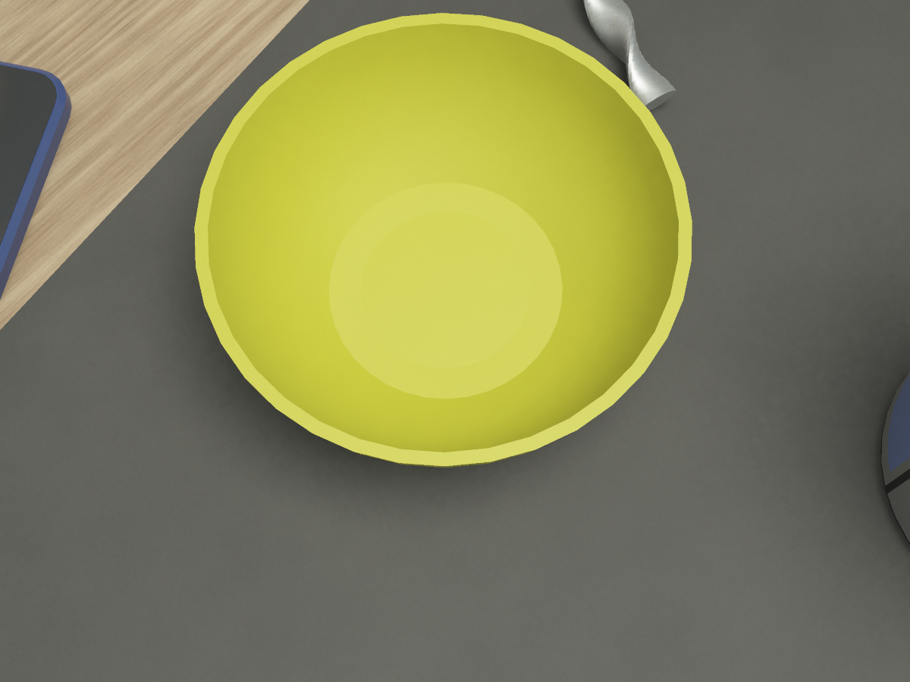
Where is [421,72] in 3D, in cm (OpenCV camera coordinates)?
(-0.8, -6.7, 30.7)

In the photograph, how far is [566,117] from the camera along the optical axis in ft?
1.001

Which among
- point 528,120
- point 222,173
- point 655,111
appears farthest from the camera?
point 655,111

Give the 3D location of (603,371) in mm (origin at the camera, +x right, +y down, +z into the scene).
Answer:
(34, 7, 284)

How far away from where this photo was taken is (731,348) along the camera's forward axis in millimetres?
311

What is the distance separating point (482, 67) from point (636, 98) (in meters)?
0.041

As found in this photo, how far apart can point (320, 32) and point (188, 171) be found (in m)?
0.055

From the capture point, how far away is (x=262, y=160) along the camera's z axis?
0.296 metres

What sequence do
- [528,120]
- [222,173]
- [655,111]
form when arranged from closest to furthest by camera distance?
[222,173], [528,120], [655,111]

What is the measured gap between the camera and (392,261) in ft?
1.034

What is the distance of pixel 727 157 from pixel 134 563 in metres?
0.186

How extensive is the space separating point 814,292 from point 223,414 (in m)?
0.154

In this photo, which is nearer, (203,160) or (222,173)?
(222,173)

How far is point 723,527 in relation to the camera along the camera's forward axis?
295 mm

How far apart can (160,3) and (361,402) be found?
5.43 inches

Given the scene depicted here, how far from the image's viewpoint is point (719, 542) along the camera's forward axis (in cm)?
29.4

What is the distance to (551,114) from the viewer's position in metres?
0.307

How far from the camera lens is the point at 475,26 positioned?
295 millimetres

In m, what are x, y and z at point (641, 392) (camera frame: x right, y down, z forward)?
(0.047, 0.013, 0.307)

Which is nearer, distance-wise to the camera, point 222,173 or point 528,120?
point 222,173

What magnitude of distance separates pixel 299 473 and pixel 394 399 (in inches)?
1.17

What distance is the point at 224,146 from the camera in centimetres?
28.4

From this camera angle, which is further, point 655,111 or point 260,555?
point 655,111
